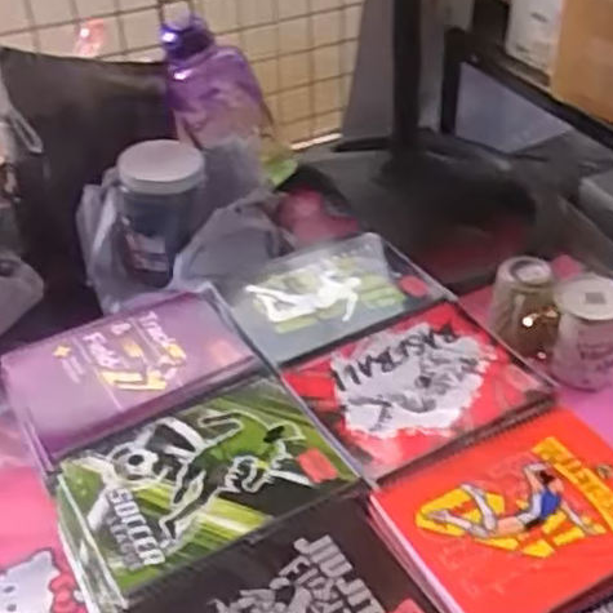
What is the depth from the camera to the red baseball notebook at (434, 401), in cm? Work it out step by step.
Edge pixels: (283, 372), (553, 398)
Actual size across the line of sight ≈ 24.5 cm
Apparent size = sqrt((553 - 283)^2 + (398 - 372)^2) = 271 px
Focal length ≈ 870 px
Depth = focal length * actual size / apparent size = 870 * 24.5 / 271 = 78.7 cm
